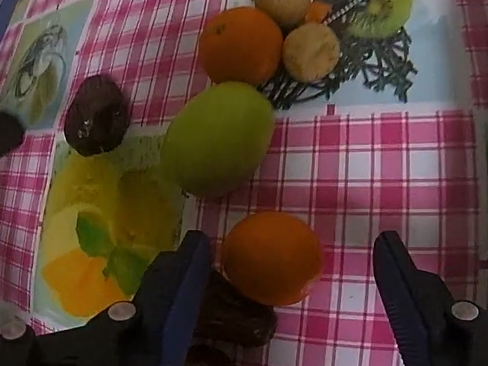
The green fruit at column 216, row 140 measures 49 mm across.
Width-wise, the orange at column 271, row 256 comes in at 33 mm.
